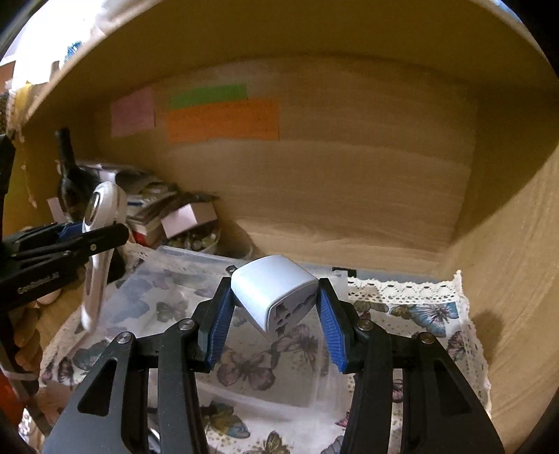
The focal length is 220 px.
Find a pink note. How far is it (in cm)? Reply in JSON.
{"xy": [132, 115], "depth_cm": 32.1}
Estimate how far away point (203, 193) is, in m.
0.376
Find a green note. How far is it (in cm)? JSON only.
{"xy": [204, 95], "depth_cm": 28.1}
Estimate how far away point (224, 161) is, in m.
0.336
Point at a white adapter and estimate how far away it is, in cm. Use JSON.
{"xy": [276, 292], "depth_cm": 9.7}
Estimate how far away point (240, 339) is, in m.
0.239
